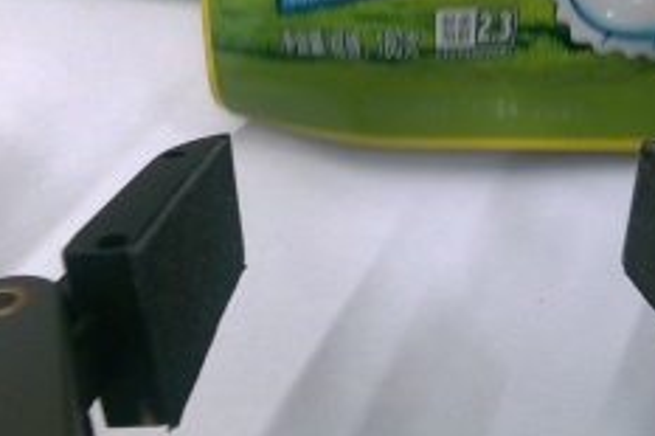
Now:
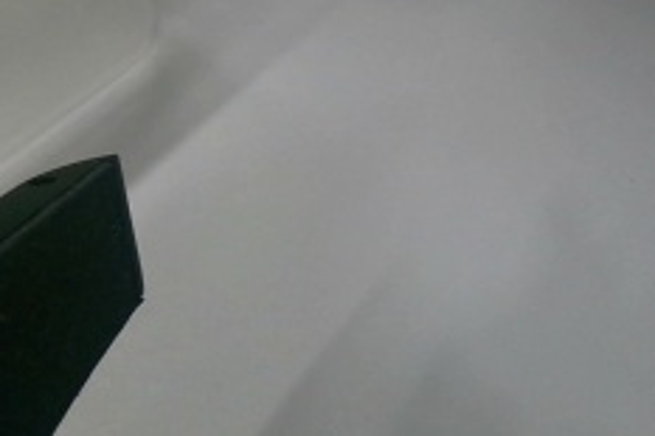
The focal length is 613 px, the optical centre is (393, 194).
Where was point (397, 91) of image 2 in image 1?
[264, 192]
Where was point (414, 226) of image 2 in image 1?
[278, 381]
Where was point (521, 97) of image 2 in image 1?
[410, 190]
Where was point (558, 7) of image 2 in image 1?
hidden
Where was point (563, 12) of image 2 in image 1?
hidden
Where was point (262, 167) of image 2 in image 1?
hidden
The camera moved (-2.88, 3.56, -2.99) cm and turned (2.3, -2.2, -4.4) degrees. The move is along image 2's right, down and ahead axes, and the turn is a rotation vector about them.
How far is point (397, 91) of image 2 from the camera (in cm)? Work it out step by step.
Same point in image 1: (264, 192)
Lens distortion: small
Corrected for the turn = (264, 192) rotated by (-2.3, 2.2, 4.4) degrees = (288, 208)
Disparity in y = 208 - 91 = 117 px
Pixels from centre = 208 - 194 = 14 px
Depth = (focal length * move down - pixels from centre * move ahead) / disparity = (613 * 3.56 - 14 * (-2.99)) / 117 = (2182.28 - (-41.86)) / 117 = 2224.14 / 117 = 19.0 cm
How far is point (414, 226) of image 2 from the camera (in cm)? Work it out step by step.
Same point in image 1: (278, 381)
Lens distortion: small
Corrected for the turn = (278, 381) rotated by (-2.3, 2.2, 4.4) degrees = (286, 398)
Disparity in y = 398 - 226 = 172 px
Pixels from centre = 398 - 194 = 204 px
Depth = (focal length * move down - pixels from centre * move ahead) / disparity = (613 * 3.56 - 204 * (-2.99)) / 172 = (2182.28 - (-609.96)) / 172 = 2792.24 / 172 = 16.2 cm
